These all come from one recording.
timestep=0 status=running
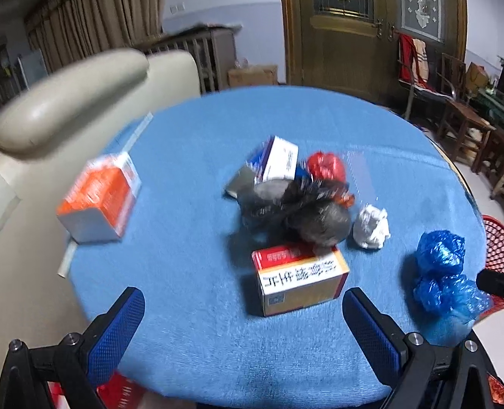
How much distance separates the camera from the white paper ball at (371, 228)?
22.4 centimetres
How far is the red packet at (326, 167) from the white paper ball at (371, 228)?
9.7 centimetres
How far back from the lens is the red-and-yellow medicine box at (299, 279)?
17.2 centimetres
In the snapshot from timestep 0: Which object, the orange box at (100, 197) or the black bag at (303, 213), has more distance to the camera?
the orange box
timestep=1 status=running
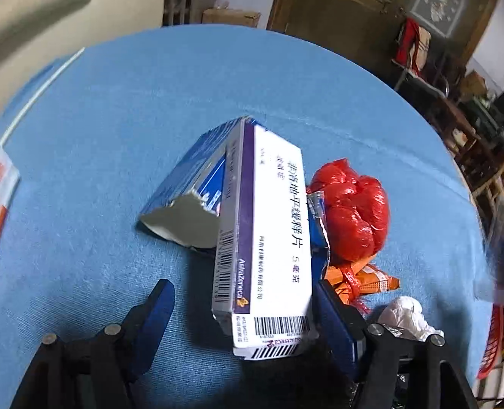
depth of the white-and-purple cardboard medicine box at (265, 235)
9.5 centimetres
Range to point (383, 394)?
3.8 centimetres
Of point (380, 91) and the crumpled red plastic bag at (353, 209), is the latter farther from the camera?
nope
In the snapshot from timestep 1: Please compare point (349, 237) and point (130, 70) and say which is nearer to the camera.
point (349, 237)
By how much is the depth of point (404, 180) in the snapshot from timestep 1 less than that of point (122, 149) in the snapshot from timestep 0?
25.0 centimetres
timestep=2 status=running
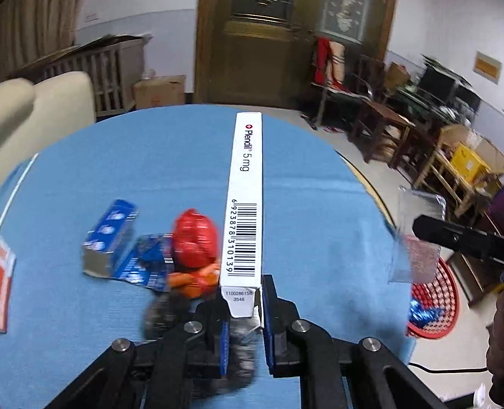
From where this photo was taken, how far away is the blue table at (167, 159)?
41.3 centimetres
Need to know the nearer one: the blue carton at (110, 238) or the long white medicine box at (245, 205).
the long white medicine box
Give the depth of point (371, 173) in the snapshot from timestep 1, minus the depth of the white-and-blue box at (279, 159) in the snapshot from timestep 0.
-6.0 centimetres
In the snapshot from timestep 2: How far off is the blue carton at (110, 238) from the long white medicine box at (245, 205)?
18.9 centimetres
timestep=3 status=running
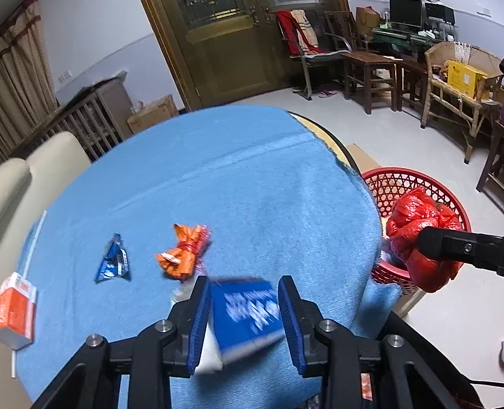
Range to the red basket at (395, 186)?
38.8 centimetres
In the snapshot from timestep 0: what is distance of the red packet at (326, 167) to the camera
28.0 centimetres
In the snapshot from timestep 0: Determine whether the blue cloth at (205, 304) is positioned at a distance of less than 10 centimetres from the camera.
nope
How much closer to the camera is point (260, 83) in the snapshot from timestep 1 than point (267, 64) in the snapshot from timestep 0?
199.6 centimetres
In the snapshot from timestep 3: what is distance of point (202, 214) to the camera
33.1 centimetres
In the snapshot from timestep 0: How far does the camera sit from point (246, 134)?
46.2 centimetres
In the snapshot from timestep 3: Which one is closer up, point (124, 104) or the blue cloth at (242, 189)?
the blue cloth at (242, 189)
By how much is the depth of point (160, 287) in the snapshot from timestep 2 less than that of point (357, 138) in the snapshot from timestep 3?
122.4 centimetres
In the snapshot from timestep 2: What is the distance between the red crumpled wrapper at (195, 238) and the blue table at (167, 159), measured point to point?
24.9 centimetres
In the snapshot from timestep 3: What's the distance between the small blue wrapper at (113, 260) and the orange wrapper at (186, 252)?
13.6 centimetres
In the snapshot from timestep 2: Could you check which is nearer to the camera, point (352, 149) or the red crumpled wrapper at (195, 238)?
the red crumpled wrapper at (195, 238)
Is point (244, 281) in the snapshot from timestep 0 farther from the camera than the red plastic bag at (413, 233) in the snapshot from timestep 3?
yep
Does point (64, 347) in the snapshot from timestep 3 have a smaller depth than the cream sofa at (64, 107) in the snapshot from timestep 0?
yep
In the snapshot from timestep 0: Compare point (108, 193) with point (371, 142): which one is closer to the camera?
point (108, 193)
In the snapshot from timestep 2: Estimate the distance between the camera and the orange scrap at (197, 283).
21.0 centimetres
